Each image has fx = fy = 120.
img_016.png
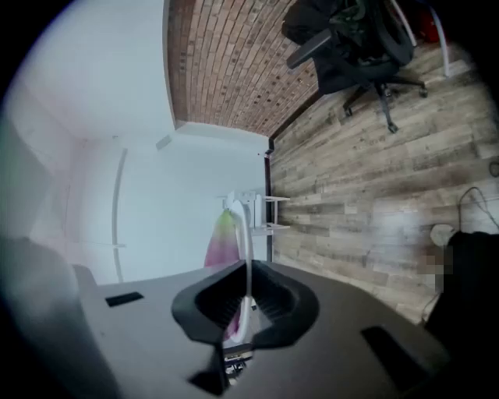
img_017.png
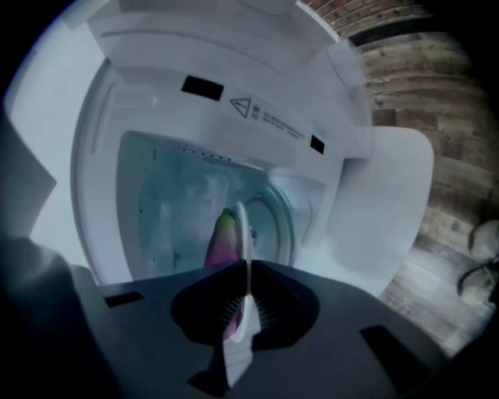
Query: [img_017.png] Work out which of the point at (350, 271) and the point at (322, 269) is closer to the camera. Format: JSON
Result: {"result": "point at (350, 271)"}
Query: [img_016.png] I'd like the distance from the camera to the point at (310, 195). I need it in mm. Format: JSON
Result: {"result_mm": 1118}
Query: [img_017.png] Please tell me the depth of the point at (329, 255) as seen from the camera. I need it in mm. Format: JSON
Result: {"result_mm": 152}
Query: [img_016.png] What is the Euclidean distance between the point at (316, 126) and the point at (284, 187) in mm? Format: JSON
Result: {"result_mm": 819}
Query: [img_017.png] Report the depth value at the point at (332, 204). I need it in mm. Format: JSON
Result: {"result_mm": 158}
